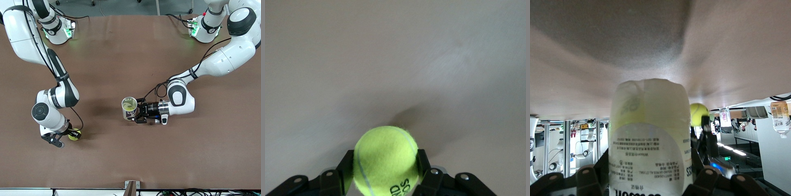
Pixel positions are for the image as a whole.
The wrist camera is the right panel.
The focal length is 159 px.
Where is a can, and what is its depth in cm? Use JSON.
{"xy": [650, 142], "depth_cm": 10.9}
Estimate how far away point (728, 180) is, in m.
0.10
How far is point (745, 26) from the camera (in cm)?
10.6
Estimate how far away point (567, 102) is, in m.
0.39
